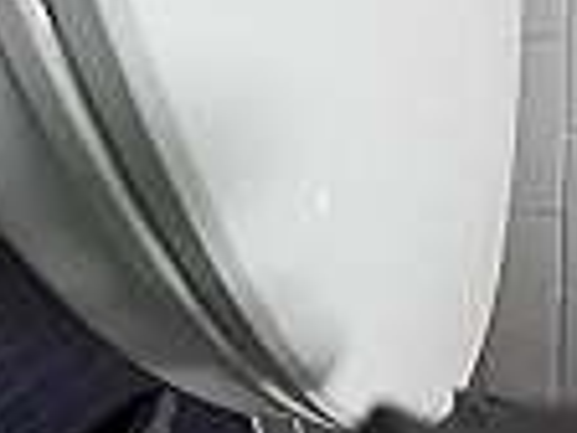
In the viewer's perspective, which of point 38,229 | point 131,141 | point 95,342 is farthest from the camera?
point 95,342

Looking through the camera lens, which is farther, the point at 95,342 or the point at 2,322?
the point at 95,342

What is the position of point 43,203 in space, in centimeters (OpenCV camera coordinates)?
(-7.5, -0.4, 13.4)

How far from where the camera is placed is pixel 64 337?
21.91 inches

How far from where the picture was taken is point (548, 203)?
46.2cm

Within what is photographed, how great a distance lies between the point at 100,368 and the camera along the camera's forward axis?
1.977ft

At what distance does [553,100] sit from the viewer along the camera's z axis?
430 millimetres

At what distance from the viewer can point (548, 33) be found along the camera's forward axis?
414 mm

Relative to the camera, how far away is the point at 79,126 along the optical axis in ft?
0.352

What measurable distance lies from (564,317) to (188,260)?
49.0 cm

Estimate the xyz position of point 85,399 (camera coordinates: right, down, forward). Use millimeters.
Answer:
(-272, 246, 583)

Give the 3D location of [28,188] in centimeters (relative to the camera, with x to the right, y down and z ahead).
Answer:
(-7.8, -0.9, 13.1)

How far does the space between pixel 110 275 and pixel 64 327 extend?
1.576 ft

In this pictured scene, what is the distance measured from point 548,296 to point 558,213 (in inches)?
3.65

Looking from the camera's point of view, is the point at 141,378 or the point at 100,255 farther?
the point at 141,378

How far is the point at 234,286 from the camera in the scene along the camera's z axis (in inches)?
5.46

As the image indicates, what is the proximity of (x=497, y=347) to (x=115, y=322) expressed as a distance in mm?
503

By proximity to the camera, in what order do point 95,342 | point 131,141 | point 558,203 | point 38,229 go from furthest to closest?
1. point 95,342
2. point 558,203
3. point 38,229
4. point 131,141

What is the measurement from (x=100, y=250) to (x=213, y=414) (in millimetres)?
751

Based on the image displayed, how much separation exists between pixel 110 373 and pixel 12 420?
13.9 cm

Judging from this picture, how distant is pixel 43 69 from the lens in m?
0.101

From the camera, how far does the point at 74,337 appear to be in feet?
1.864
